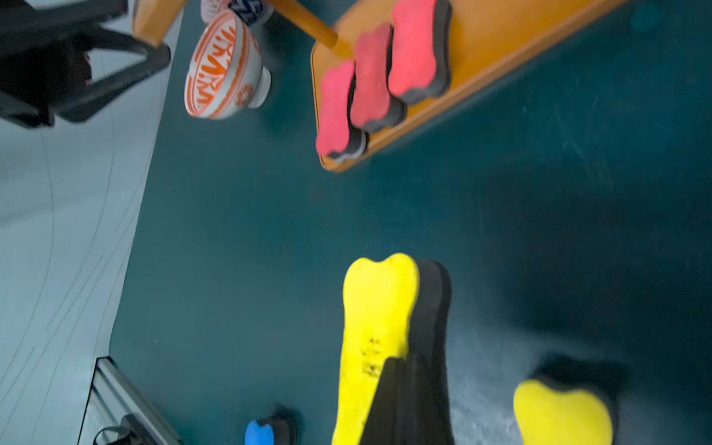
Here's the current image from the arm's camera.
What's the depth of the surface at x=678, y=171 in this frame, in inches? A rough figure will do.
5
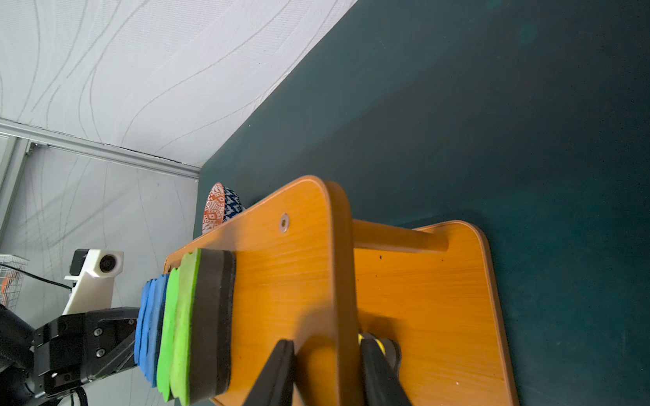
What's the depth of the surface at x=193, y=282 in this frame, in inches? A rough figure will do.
5
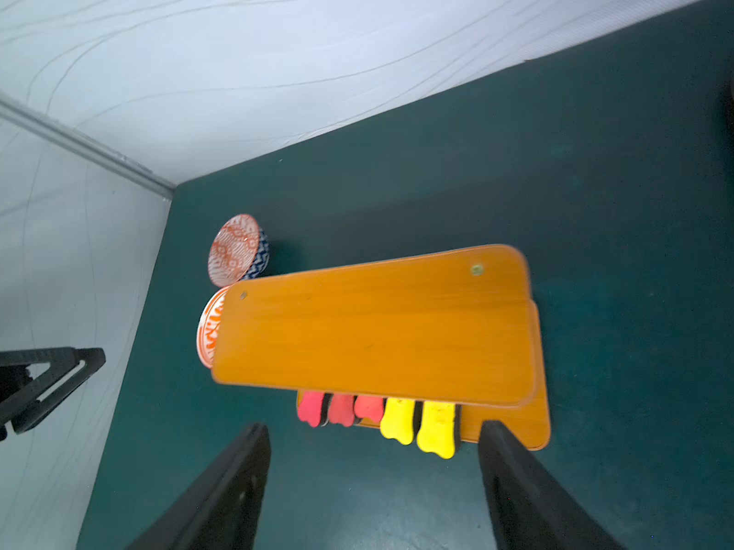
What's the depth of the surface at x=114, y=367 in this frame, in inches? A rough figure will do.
26
